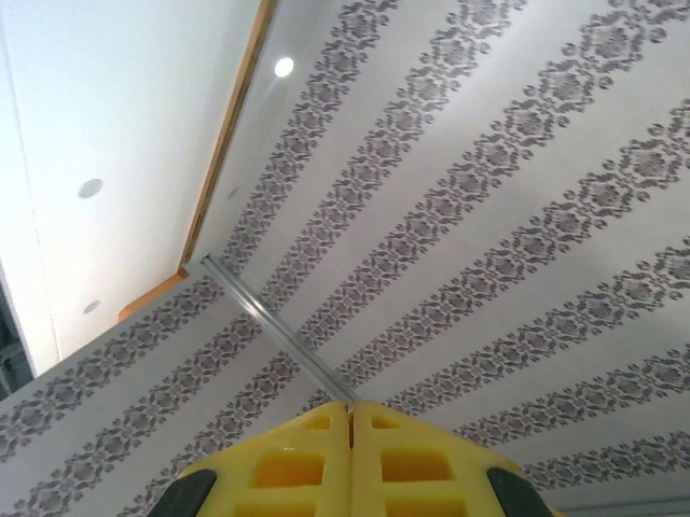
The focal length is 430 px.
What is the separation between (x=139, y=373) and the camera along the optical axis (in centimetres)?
87.9

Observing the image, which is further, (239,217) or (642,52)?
(239,217)

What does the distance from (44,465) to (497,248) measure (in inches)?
33.63

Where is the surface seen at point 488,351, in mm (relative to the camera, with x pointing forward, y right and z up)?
(772, 262, -162)

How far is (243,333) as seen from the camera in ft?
3.40

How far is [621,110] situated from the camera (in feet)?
1.58

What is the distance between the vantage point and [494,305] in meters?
0.72

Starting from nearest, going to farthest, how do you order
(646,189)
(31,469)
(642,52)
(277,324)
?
(642,52)
(646,189)
(31,469)
(277,324)

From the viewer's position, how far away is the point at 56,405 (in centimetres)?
78.2

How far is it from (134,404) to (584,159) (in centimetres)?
89.5

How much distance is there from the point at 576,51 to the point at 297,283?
0.68 metres

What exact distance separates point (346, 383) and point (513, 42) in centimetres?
82.3

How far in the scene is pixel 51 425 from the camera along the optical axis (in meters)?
0.76

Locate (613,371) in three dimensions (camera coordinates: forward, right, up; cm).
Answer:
(65.4, 41.8, -16.8)

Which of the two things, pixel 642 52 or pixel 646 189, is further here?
pixel 646 189

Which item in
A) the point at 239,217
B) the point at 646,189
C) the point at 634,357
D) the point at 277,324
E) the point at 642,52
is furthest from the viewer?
the point at 277,324

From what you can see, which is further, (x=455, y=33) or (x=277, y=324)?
(x=277, y=324)

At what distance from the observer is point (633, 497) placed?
0.75 metres

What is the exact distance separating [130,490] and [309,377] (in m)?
0.44

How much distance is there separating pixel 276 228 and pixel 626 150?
0.64 m

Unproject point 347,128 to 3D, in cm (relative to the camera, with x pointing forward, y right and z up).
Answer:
(69.8, 0.4, 22.1)

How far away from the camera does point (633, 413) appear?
0.67 m

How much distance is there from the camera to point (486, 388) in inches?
32.31
